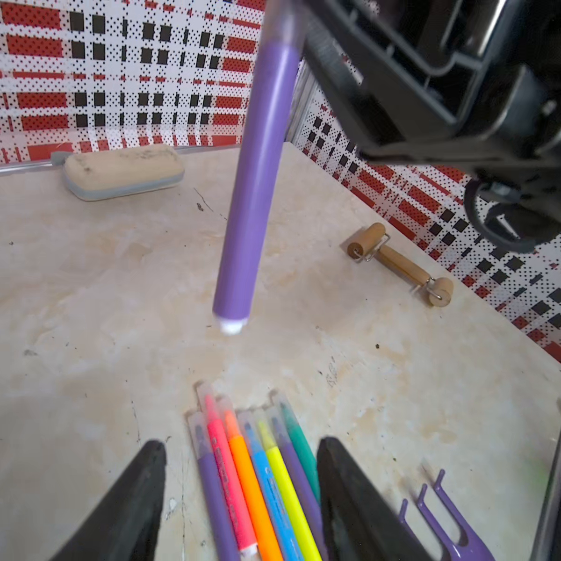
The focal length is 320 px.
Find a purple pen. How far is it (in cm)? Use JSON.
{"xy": [283, 20], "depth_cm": 10.3}
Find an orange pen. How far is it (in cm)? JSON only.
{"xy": [242, 454], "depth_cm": 28.5}
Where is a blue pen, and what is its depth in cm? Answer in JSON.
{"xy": [286, 528], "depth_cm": 25.7}
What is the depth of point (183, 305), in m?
0.387
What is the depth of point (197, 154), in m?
0.636
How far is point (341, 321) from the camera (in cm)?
44.3
